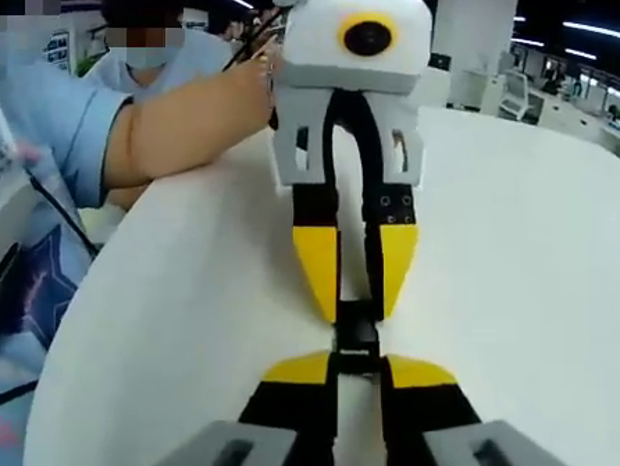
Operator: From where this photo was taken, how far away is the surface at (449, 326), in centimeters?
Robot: 13.9 cm
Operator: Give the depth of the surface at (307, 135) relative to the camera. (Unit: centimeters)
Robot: 14.0 cm
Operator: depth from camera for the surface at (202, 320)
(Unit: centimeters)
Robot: 14.7 cm
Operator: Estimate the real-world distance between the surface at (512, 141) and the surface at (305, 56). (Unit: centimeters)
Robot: 49.6 cm
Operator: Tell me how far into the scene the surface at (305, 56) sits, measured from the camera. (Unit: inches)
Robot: 4.4 in
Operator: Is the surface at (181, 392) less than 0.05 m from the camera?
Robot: nope
